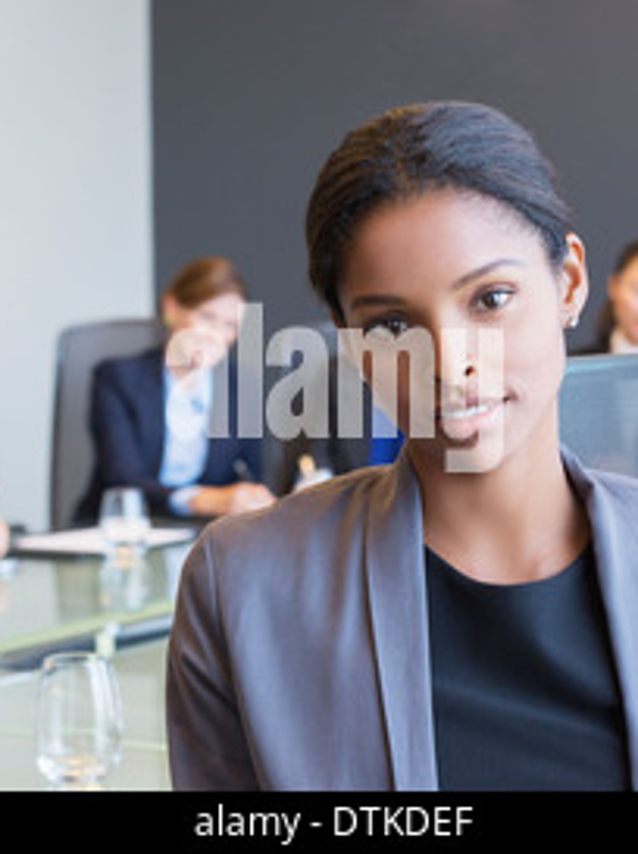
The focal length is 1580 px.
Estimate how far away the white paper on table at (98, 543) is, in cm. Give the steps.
Opposite edges: (12, 541), (191, 541)
Actual span ≈ 35.1 cm
Span in the image = 191 − 12 = 179 px
Distance = focal length × actual span ÷ span in the image = 1580 × 35.1 ÷ 179 = 309.8 cm
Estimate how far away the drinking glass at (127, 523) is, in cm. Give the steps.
Opposite edges: (124, 487), (124, 548)
Actual span ≈ 11.2 cm
Span in the image = 548 − 487 = 61 px
Distance = focal length × actual span ÷ span in the image = 1580 × 11.2 ÷ 61 = 290.1 cm
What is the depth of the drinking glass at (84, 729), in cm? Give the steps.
Opposite edges: (78, 652), (78, 790)
Actual span ≈ 12.5 cm
Span in the image = 790 − 652 = 138 px
Distance = focal length × actual span ÷ span in the image = 1580 × 12.5 ÷ 138 = 143.1 cm
